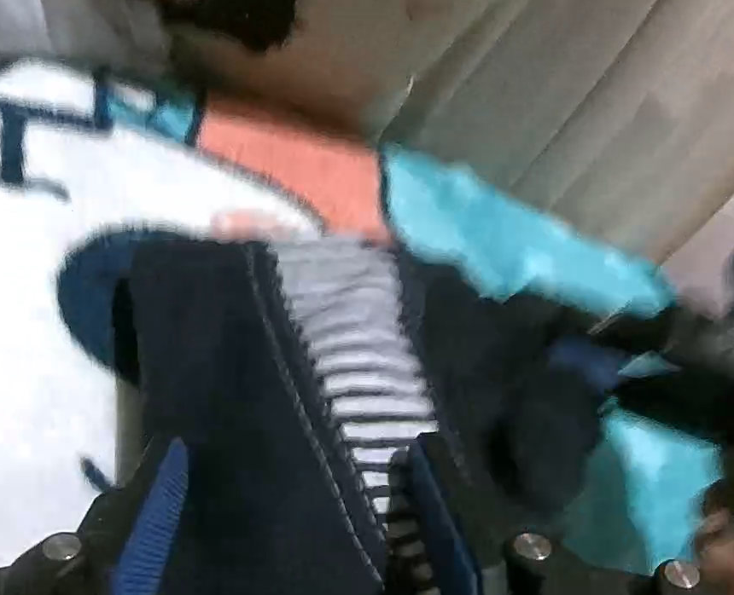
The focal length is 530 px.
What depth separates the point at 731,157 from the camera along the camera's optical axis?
1.844 feet

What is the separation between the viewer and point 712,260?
2.978ft

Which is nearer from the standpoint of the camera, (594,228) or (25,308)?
(25,308)

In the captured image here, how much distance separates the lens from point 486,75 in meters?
0.413

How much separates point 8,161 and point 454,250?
0.910 feet

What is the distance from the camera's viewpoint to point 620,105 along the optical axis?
46.5cm

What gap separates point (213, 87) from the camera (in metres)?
0.323

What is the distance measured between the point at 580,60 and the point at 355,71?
9.18 inches

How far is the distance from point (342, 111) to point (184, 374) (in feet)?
0.910

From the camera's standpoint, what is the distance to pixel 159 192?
0.235 m

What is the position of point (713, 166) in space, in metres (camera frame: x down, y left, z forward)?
(-0.171, -0.466, 0.569)

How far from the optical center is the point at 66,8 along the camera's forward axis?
225mm

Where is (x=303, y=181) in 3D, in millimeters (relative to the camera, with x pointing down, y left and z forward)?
(-69, 37, 304)

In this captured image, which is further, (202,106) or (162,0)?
(202,106)

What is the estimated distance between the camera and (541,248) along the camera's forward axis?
457 mm

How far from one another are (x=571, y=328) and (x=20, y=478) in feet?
0.641

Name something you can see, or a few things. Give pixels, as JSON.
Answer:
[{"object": "pants", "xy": [253, 417]}]

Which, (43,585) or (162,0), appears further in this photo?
(162,0)
